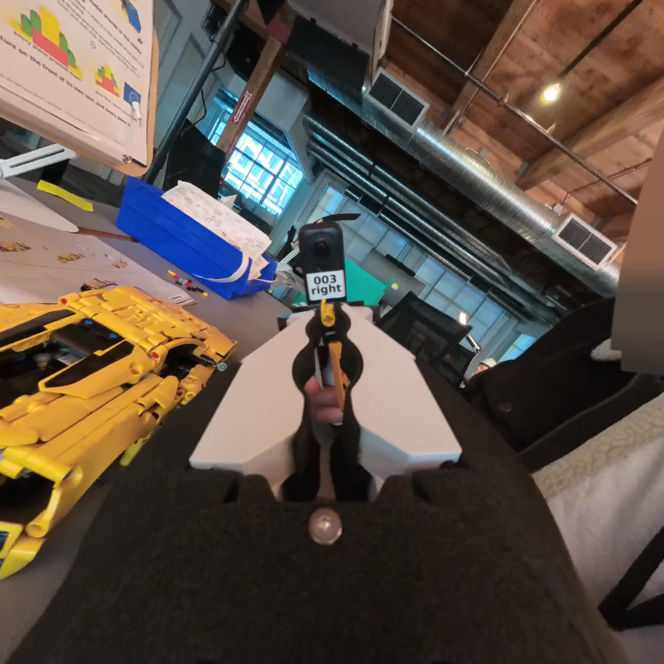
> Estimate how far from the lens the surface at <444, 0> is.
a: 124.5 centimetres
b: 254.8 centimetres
b
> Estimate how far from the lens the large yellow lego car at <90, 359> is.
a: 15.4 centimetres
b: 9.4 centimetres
a
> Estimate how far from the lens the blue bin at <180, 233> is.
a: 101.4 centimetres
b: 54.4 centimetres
b
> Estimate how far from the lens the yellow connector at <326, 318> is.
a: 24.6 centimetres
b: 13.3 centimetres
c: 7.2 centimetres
b
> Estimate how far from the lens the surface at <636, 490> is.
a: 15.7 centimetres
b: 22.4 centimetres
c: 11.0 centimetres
b
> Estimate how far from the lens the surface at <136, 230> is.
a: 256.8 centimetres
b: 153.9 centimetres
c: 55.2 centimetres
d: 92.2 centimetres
c
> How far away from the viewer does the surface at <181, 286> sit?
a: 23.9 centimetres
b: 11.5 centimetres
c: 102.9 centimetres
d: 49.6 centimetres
d
